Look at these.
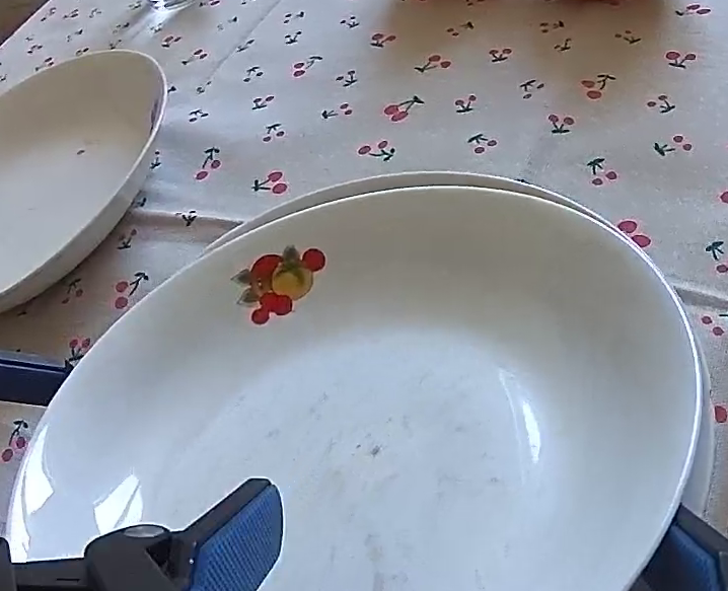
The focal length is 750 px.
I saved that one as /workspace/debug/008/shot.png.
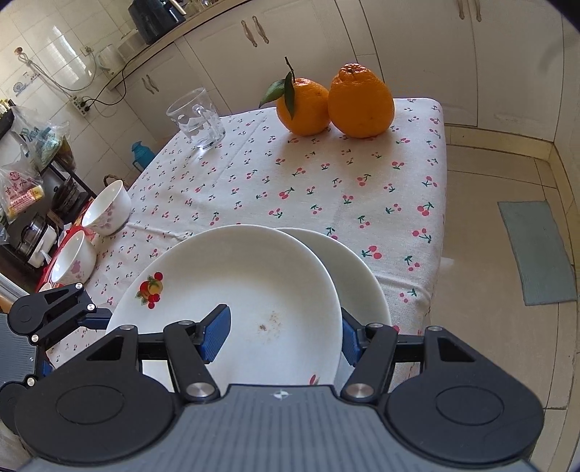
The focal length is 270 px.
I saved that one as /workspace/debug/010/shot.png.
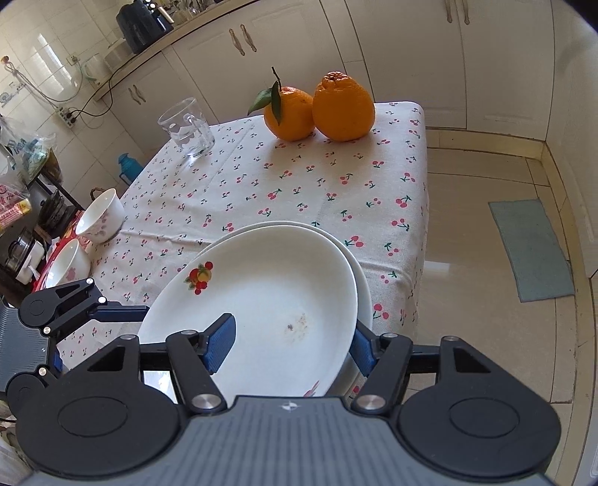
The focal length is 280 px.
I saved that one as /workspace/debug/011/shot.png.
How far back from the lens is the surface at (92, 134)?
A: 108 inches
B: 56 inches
B
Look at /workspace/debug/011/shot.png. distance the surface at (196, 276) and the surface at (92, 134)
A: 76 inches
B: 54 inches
A
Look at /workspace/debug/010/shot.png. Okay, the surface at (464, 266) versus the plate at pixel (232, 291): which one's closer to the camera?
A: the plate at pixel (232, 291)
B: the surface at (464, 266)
A
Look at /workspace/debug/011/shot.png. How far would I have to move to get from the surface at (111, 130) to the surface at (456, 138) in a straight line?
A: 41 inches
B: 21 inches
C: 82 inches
C
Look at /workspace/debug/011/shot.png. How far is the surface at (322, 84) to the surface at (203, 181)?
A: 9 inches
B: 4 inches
A
